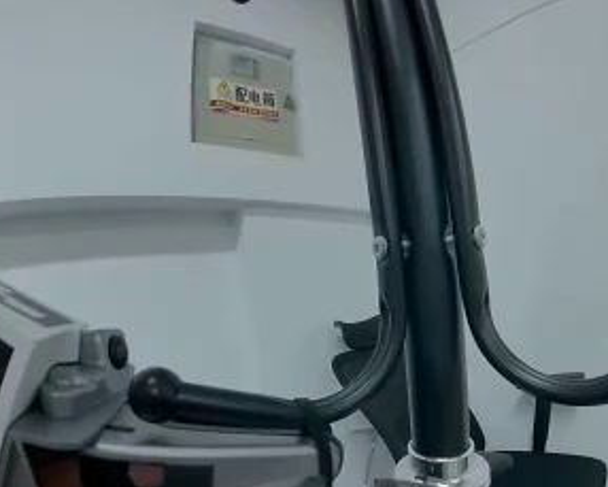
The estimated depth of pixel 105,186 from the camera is 0.94 m.
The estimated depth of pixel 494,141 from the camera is 1.13 m.
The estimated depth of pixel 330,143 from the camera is 1.45 m.
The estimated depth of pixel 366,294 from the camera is 1.40 m.
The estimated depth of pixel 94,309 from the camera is 0.95 m.
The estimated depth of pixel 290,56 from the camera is 1.48 m.
